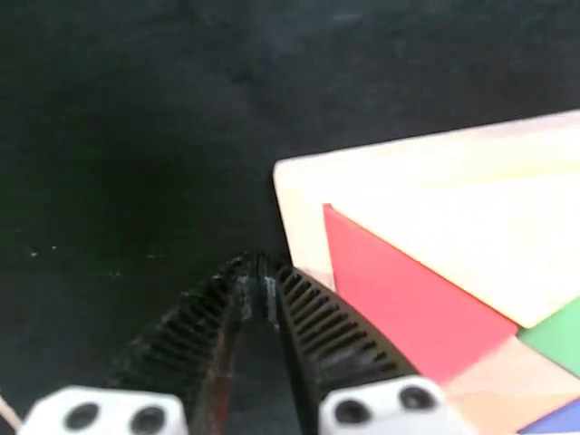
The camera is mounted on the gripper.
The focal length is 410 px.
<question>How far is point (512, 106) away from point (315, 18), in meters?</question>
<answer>0.064 meters</answer>
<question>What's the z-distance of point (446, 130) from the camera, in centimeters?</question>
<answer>12.6 centimeters</answer>
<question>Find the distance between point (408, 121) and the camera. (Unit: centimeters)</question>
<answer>12.5 centimeters</answer>
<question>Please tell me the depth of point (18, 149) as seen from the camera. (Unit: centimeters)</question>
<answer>13.0 centimeters</answer>
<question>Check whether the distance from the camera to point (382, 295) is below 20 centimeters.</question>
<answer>yes</answer>
